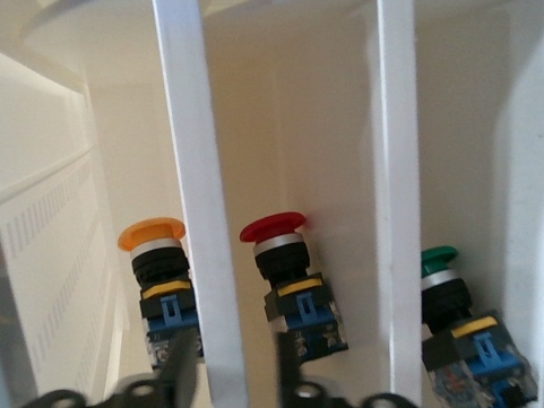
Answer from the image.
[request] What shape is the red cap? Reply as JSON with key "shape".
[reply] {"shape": "round"}
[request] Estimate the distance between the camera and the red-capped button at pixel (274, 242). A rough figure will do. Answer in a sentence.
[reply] I'd estimate 24 cm.
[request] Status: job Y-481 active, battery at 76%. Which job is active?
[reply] The active job is Y-481.
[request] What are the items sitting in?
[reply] A white bin with dividers
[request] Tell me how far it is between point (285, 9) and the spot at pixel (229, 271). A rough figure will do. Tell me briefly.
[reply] Around 9 cm.
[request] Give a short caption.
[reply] Three push buttons in separate compartments
